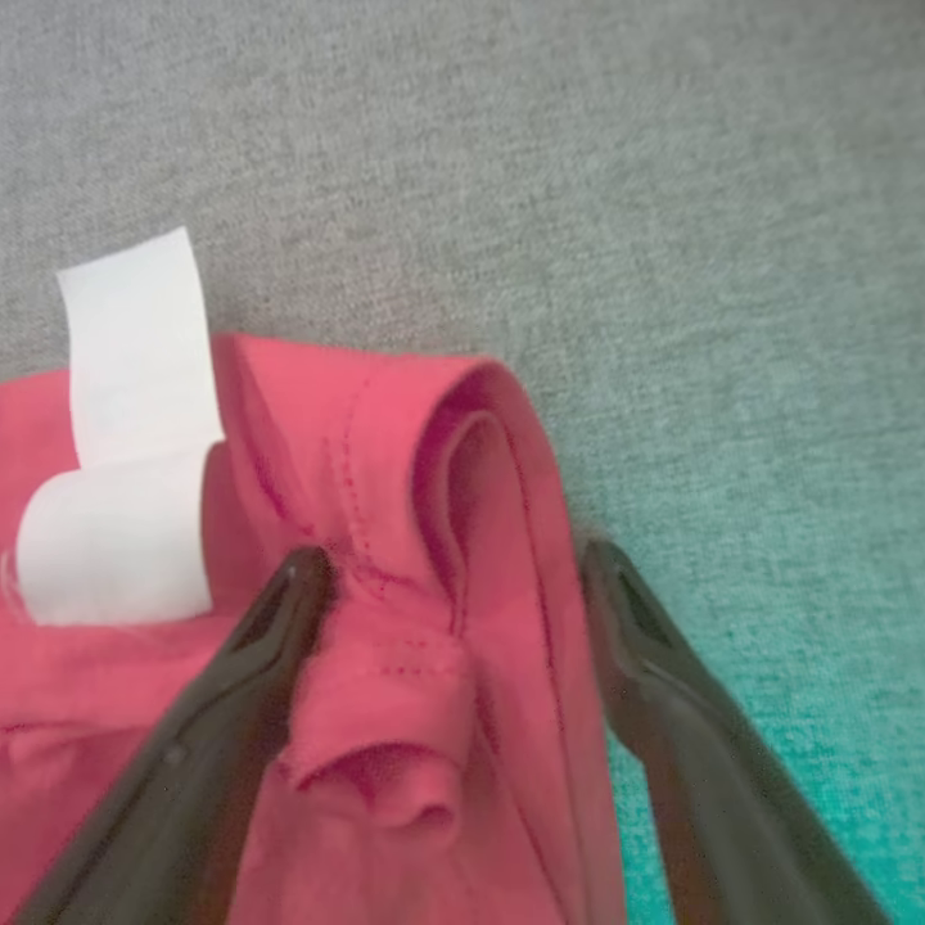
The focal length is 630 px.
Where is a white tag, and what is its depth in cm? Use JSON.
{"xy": [108, 550], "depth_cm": 9.0}
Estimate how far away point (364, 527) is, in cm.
8.9
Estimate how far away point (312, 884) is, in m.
0.09
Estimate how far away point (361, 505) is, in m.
0.09
